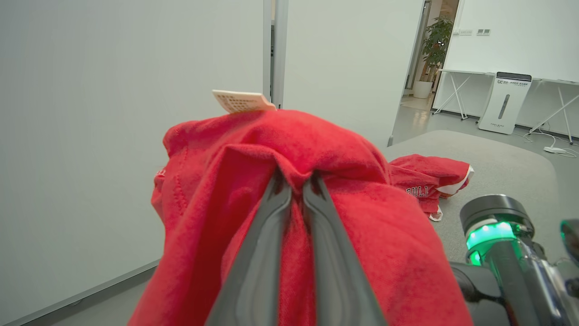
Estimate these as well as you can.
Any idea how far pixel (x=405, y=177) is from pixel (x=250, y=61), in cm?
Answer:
distance from pixel (x=405, y=177) to pixel (x=250, y=61) is roughly 51.8 cm
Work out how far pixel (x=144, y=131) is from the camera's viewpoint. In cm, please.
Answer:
Pixel (x=144, y=131) has a depth from the camera of 52.2 cm.
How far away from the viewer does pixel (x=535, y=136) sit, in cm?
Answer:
Looking through the camera, pixel (x=535, y=136) is about 271.5 cm away.
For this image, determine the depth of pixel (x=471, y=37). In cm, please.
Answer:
The estimated depth of pixel (x=471, y=37) from the camera is 307.2 cm.
